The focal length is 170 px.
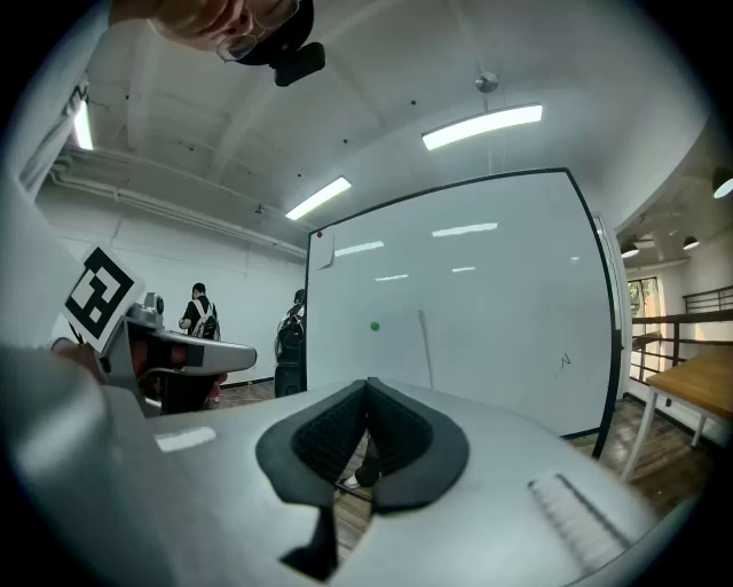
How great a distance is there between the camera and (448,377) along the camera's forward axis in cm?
48.2

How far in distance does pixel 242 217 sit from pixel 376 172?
2.544m

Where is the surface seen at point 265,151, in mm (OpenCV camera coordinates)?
(-1588, -2182, 2008)

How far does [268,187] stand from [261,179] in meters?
0.212

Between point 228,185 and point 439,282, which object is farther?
point 228,185

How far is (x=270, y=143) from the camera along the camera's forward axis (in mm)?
1906

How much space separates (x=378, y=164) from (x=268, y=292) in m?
3.142

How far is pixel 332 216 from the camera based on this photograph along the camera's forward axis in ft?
11.368

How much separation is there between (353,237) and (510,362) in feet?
2.418

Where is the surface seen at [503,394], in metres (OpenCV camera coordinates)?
(0.403, 0.304, 0.393)

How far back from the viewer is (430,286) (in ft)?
1.813

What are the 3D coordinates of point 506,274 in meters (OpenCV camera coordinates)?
(0.421, -0.055, 0.441)

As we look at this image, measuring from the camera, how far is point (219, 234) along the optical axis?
2.537 m

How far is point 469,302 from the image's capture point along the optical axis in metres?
0.487

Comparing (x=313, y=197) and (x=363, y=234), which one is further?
(x=313, y=197)

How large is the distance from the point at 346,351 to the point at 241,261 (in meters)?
3.330

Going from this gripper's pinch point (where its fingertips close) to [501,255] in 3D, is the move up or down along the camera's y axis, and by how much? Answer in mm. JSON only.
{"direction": "up", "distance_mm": 170}

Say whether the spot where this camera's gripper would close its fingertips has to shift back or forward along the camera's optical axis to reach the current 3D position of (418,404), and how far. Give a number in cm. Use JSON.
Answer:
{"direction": "back", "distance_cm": 3.4}

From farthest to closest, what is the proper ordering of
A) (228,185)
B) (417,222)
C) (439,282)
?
(228,185) → (417,222) → (439,282)

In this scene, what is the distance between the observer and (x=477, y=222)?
500 millimetres

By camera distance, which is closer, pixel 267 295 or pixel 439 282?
pixel 439 282

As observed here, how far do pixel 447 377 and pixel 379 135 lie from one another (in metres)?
2.870

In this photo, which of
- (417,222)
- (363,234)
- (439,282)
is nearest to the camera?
(439,282)

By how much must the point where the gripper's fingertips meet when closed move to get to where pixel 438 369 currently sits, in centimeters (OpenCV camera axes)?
(23.0, 19.1, 39.5)

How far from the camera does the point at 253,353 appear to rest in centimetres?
14.9

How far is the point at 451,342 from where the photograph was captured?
1.623ft

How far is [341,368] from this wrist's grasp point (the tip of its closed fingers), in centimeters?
63.3
